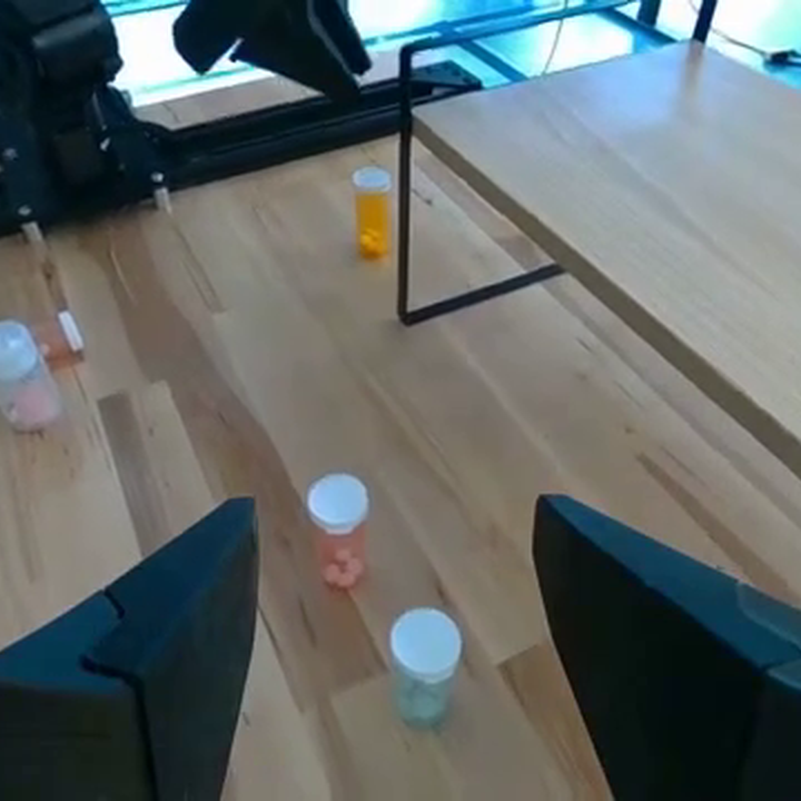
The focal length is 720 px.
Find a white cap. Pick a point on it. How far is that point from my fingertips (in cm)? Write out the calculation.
Where the fingertips would meet: pixel (410, 525), depth ≈ 10.9 cm
White cap: pixel (426, 641), depth ≈ 26.9 cm
Ahead = object depth - fingertip depth = 26.9 - 10.9 = 16.0 cm
Right of the fingertips ≈ 2.2 cm
Down from the fingertips ≈ 7.1 cm
Total distance = √(ahead² + right² + down²) = √(16.0² + 2.2² + 7.1²) = 17.6 cm
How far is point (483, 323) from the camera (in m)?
0.49
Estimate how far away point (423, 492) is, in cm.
39.1
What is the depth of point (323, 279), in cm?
52.6
